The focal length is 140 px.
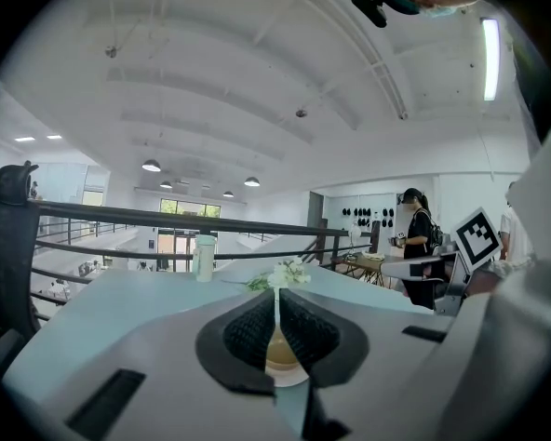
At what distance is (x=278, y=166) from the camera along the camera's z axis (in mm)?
5255

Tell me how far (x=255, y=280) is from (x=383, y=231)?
14.826 ft

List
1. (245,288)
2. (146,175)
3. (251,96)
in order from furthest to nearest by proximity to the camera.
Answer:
(146,175)
(251,96)
(245,288)

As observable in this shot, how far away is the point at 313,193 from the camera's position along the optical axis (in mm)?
4753

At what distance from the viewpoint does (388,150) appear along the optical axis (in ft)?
7.353

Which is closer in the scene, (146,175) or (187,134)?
(187,134)

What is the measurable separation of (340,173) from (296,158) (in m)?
1.815

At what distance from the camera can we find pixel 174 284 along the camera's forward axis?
0.437m

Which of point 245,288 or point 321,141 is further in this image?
point 321,141

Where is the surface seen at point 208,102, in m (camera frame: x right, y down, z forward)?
(-1.529, -2.732, 2.495)

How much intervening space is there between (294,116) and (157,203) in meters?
6.626

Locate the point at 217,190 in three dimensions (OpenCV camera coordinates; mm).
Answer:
(-2799, -1463, 6396)

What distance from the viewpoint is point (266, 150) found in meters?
4.442

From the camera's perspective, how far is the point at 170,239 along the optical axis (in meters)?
5.914

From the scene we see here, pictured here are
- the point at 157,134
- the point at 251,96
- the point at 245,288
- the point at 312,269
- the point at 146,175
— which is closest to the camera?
the point at 245,288

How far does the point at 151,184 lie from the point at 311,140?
666.5cm

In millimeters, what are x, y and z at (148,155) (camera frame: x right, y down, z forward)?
(-4704, -2413, 3855)

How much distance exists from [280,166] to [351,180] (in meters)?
2.909

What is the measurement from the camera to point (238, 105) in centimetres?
259.1

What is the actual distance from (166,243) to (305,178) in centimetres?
688.1

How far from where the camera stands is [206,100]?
240.0 cm

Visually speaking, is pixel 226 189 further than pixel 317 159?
Yes

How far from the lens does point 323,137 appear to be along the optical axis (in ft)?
11.716
